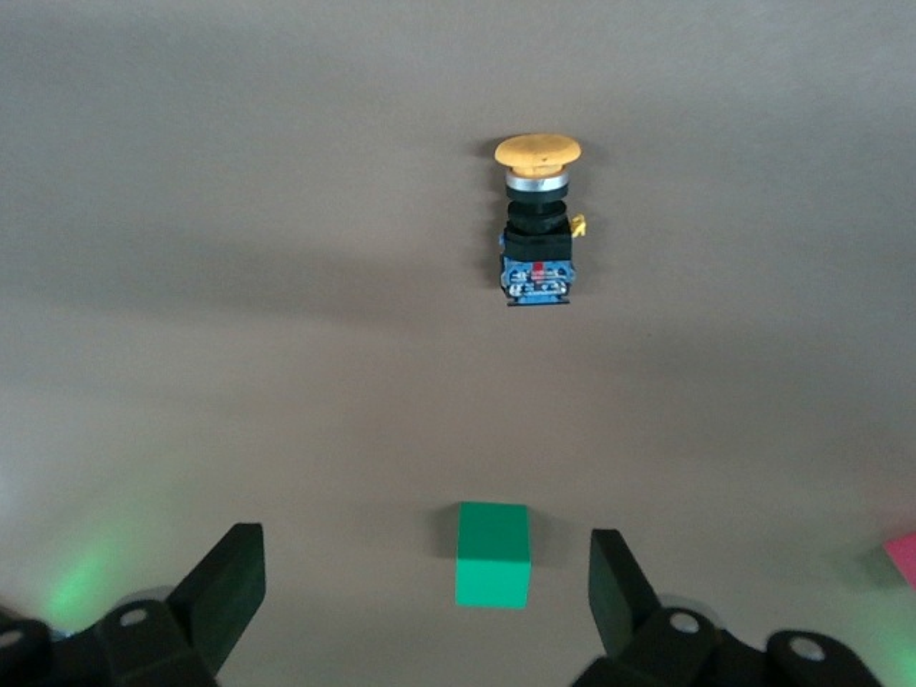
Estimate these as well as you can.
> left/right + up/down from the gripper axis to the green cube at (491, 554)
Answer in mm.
right 29 mm / down 90 mm
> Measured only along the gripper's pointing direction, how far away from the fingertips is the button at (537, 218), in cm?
10.7 cm
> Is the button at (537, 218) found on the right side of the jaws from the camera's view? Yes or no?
yes
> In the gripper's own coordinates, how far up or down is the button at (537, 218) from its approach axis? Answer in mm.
up 115 mm
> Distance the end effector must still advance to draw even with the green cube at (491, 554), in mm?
192 mm
